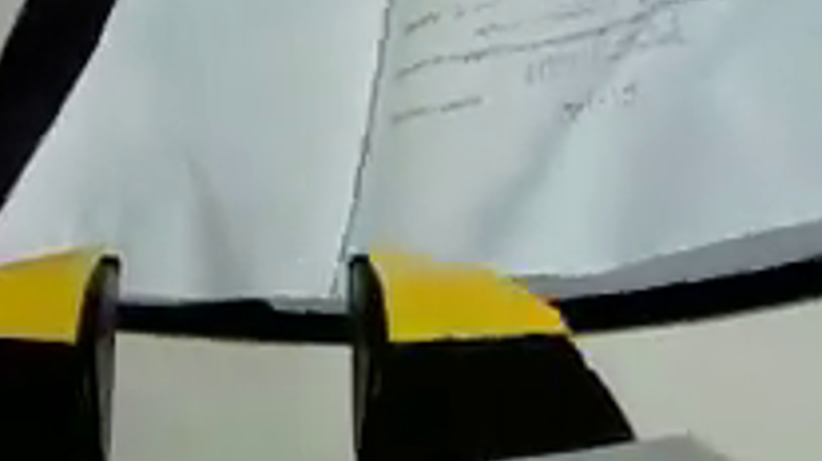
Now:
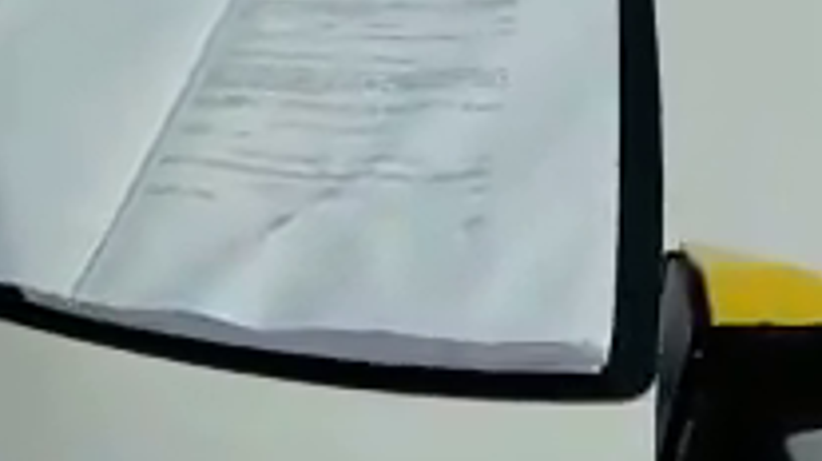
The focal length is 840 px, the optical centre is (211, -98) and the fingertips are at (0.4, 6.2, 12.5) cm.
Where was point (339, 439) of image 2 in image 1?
[751, 391]
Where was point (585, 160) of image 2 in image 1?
out of view
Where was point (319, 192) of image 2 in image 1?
[613, 50]
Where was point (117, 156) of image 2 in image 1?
[339, 89]
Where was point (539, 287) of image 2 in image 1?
out of view
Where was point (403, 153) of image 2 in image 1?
out of view
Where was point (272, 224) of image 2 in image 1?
[566, 115]
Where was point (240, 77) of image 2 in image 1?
out of view
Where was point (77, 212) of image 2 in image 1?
[310, 178]
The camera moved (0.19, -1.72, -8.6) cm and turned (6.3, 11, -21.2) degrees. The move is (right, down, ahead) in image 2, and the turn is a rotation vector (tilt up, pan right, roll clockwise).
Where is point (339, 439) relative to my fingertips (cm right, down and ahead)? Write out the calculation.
Match in image 1: (751, 391)
Lens distortion: too large to triangulate
Depth by eye ≈ 21.1 cm
Right of the camera ≈ 3.8 cm
Down from the camera ≈ 16.0 cm
Offset = (right, down, depth) - fingertips = (3.8, 16.0, 21.1) - (0.4, 6.2, 12.5) = (3.4, 9.8, 8.6) cm
Would the fingertips close on that exact spot? no
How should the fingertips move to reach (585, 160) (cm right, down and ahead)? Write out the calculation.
Match in image 1: out of view, so can't triangulate
Depth by eye ≈ 25.7 cm
Right of the camera ≈ 12.7 cm
Down from the camera ≈ 8.8 cm
Offset = (right, down, depth) - fingertips = (12.7, 8.8, 25.7) - (0.4, 6.2, 12.5) = (12.3, 2.6, 13.2) cm
Would the fingertips close on that exact spot? no
